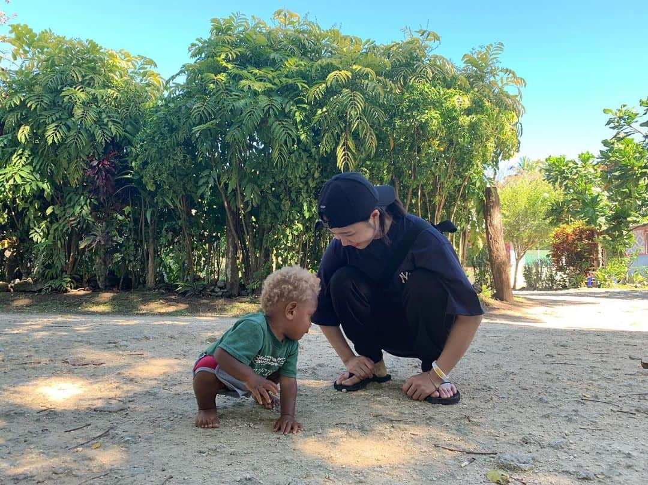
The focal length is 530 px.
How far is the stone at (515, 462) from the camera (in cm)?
194.8
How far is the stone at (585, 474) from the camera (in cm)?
183.9
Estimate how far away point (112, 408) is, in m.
2.615
